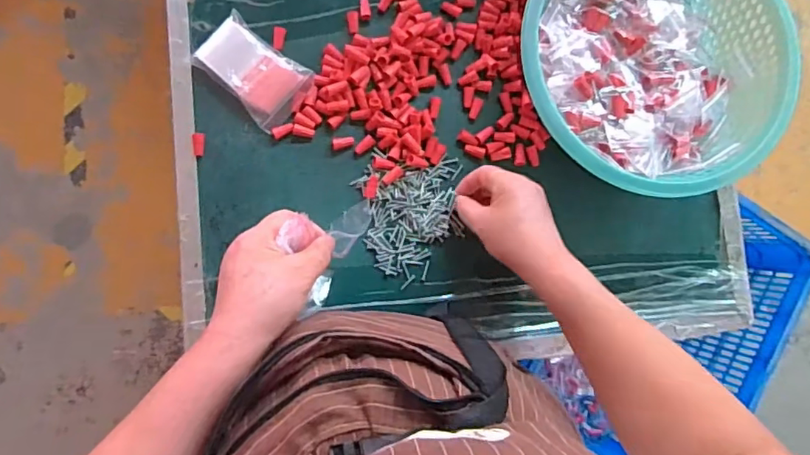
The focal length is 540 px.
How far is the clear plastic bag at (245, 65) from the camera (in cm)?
55.7
